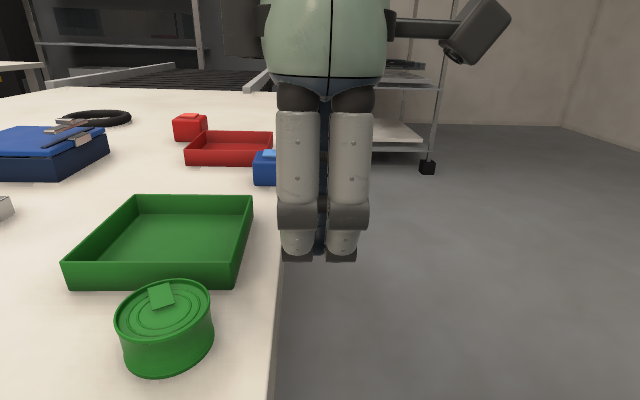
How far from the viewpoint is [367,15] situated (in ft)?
0.404

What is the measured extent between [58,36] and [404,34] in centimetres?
442.4

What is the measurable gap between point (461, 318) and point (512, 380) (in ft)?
0.884

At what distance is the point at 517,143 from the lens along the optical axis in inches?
148.85

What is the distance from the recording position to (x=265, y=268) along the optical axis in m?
0.305

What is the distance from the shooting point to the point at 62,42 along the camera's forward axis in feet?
10.816

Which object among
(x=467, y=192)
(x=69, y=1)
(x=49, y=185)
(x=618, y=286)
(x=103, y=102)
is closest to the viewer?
(x=49, y=185)

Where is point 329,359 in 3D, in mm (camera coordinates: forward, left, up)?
(1116, -31, -523)

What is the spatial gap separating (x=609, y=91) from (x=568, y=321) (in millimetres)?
3981

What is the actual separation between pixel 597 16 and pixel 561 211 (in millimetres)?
3497

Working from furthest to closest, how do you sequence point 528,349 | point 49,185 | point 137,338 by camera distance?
point 528,349
point 49,185
point 137,338

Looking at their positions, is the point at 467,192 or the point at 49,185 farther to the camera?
the point at 467,192

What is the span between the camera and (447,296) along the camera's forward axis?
1.418 m

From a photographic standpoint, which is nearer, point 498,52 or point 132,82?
point 132,82

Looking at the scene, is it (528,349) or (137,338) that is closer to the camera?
(137,338)

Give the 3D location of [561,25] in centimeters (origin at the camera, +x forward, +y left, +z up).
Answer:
(417.8, -296.2, 214.0)

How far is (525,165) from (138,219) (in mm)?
3400

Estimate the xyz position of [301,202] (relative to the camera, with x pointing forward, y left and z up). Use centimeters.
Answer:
(14.7, 0.8, -0.1)

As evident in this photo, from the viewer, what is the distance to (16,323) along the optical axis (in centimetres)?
23.8

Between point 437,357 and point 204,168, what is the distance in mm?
1011

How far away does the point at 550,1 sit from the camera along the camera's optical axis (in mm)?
4062

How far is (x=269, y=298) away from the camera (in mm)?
270

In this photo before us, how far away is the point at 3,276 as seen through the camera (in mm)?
284
